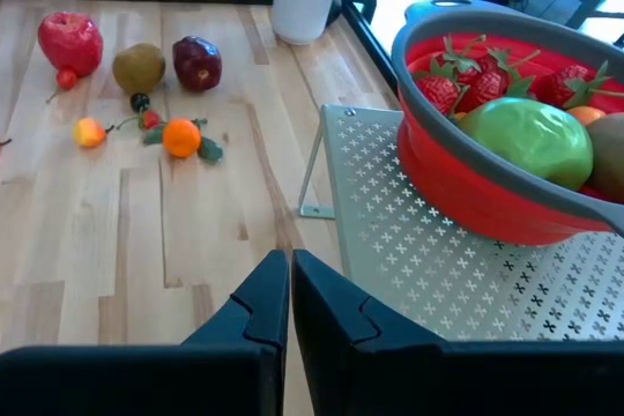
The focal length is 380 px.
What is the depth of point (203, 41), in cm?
49.9
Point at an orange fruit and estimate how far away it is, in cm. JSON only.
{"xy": [183, 136], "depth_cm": 42.6}
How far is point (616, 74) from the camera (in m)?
0.268
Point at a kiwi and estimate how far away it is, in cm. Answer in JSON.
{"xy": [139, 64], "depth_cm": 47.7}
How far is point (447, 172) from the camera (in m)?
0.218
